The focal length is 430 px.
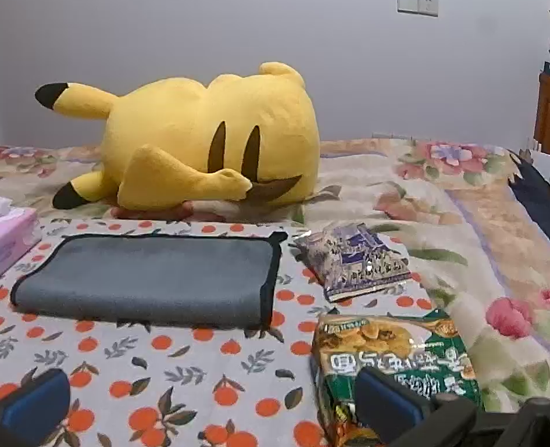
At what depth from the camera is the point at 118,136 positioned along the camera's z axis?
68.6 cm

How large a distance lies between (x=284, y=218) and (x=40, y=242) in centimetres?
39.9

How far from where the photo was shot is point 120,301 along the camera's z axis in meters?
0.429

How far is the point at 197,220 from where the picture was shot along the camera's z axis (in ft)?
2.294

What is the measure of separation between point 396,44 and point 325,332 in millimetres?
1542

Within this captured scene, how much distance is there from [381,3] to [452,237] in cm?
125.7

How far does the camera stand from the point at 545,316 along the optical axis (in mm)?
484

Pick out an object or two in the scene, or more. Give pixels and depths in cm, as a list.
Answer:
- green snack bag (393, 354): 34.6 cm

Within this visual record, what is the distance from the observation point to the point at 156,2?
155.2cm

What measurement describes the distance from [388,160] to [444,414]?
0.928 m

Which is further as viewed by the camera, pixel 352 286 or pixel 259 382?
pixel 352 286

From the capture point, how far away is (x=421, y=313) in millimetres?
458

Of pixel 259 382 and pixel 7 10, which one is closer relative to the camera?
pixel 259 382

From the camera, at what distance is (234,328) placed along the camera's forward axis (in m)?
0.427

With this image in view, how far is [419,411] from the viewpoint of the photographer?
90 millimetres

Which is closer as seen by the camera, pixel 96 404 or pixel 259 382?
pixel 96 404

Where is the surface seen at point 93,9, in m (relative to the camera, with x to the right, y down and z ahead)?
(-0.727, -0.938, 1.559)

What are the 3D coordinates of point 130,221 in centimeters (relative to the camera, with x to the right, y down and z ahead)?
(-22.6, -0.5, 65.2)
